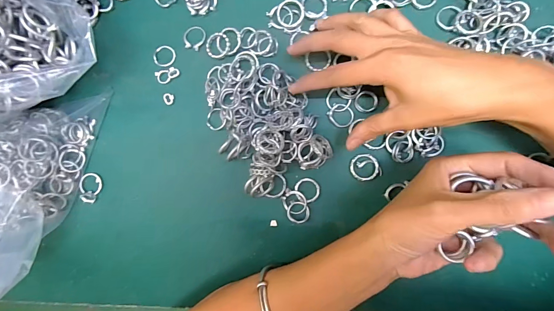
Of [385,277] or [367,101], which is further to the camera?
[367,101]

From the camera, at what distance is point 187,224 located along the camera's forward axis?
293 mm

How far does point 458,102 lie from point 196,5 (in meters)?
0.23

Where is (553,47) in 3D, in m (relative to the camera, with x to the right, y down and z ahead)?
(0.232, -0.092, 0.264)

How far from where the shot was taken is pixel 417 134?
27.6 centimetres

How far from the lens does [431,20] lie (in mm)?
278

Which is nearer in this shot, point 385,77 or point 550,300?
point 385,77

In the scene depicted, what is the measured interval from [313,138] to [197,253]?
6.21 inches

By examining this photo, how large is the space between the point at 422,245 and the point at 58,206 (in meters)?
0.32

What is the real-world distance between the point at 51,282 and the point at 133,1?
11.47 inches

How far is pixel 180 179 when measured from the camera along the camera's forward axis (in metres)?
0.29

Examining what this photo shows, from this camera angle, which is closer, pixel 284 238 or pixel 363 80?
pixel 363 80

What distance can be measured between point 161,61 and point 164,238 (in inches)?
6.84

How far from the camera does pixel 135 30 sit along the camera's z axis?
288 mm

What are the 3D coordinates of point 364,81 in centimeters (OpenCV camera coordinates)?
(6.2, -5.4, 21.9)

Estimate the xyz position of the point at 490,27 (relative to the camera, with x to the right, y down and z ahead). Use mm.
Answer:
(184, -111, 268)

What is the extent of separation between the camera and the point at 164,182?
292 mm

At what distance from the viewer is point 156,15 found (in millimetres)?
285

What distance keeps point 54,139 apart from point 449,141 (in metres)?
0.38

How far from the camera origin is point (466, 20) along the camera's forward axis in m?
0.27

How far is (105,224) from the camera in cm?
28.9
